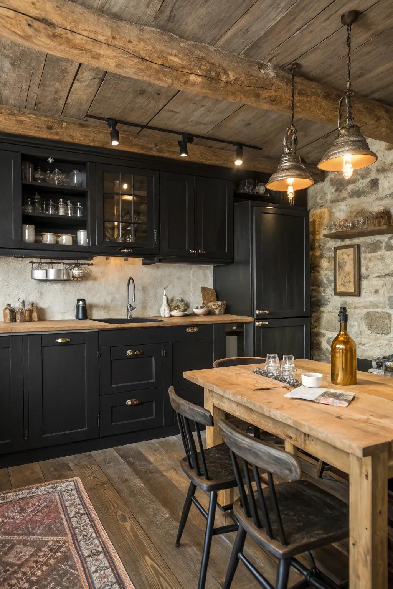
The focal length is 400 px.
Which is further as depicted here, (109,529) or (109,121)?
(109,121)

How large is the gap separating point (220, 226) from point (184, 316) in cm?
103

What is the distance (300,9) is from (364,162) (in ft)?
3.03

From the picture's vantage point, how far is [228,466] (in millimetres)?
1855

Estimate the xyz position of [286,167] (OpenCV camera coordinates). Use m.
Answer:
(0.52, -0.73, 2.30)

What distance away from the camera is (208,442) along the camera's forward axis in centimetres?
233

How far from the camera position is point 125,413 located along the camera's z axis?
3.42m

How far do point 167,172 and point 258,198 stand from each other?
4.31 ft

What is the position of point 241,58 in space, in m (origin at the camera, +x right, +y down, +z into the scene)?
(0.29, -1.52, 2.57)

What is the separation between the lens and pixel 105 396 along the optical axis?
3336 millimetres

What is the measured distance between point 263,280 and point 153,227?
1248mm

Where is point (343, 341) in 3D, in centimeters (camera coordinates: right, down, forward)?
(69, 22, 187)

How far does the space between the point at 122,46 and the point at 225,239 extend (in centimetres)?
233

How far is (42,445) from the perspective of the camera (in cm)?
308

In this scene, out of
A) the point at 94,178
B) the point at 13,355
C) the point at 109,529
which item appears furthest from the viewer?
the point at 94,178

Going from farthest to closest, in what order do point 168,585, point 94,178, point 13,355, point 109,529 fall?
point 94,178
point 13,355
point 109,529
point 168,585

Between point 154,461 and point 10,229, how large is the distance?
7.14 ft

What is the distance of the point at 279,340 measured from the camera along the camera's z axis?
4.20 metres

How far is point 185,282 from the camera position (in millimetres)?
4477

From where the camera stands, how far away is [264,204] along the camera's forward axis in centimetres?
413

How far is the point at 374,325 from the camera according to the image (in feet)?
12.8

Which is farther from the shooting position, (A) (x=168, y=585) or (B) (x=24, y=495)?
(B) (x=24, y=495)

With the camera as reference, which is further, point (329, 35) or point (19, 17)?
point (329, 35)
